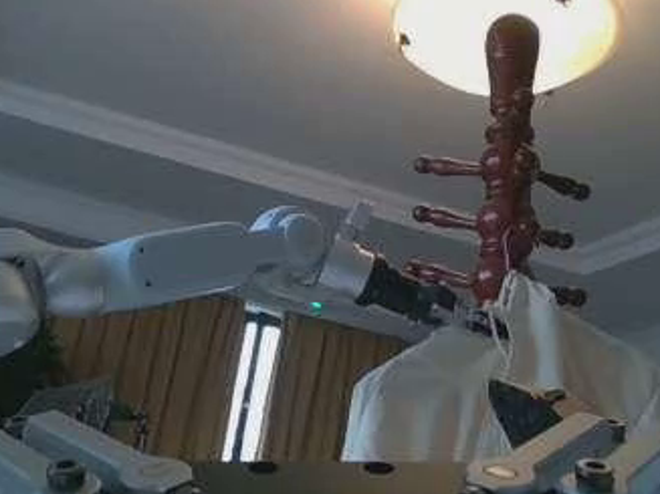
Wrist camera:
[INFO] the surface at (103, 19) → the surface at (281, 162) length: 1.27 m
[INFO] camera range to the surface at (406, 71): 3.02 m
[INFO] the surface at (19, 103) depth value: 3.62 m
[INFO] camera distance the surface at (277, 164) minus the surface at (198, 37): 0.98 m
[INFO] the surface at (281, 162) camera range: 3.98 m
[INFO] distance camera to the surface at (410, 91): 3.15 m
